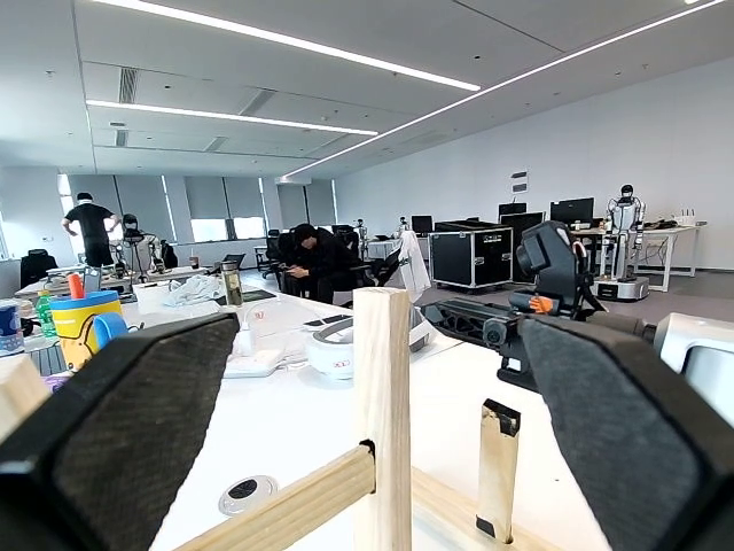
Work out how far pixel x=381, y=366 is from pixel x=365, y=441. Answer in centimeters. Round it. 5 centimeters
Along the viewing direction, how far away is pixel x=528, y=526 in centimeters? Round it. 31 centimeters
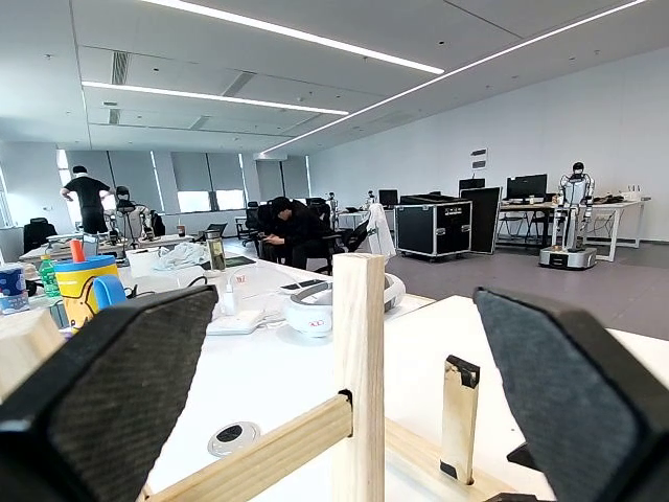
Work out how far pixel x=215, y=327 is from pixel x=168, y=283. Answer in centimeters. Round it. 70 centimeters
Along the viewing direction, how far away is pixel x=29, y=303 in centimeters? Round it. 107 centimeters
